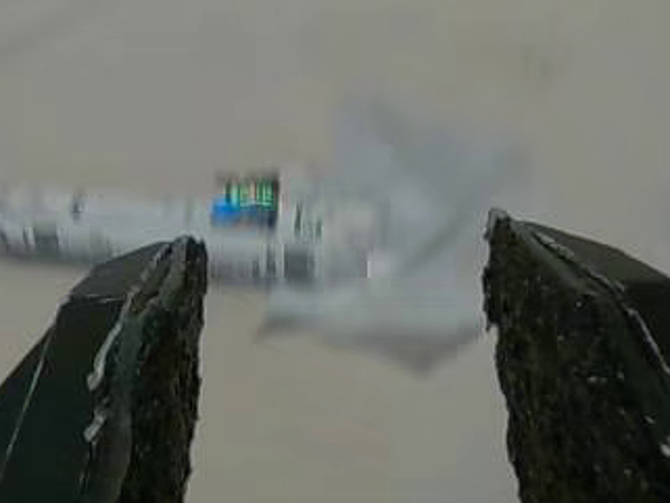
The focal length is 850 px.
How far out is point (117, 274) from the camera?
0.09 metres

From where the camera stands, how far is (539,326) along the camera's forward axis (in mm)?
93

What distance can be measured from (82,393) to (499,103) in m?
0.30

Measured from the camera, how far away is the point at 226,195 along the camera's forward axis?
321mm

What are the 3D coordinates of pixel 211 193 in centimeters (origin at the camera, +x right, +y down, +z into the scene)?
(-4.8, -2.3, 32.6)

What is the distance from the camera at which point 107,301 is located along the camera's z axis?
0.08 meters

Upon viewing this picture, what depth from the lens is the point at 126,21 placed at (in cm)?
39.4

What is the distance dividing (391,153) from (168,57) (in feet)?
0.39

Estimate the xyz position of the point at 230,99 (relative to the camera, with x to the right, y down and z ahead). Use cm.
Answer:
(-4.5, -6.5, 35.7)

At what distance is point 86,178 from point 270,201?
0.08 meters

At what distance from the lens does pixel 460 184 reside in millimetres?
323

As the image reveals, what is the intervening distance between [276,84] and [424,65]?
6.4 centimetres

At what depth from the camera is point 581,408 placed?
0.263 feet

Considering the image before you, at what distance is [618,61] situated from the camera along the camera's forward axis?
360mm

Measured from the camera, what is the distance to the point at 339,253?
1.007ft

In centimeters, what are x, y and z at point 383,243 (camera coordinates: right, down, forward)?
(1.7, -0.3, 30.9)

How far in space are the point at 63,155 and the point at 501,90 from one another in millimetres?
183

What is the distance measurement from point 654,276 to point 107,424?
0.05 m

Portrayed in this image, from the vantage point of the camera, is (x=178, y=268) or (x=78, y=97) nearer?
(x=178, y=268)

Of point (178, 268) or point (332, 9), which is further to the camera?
point (332, 9)
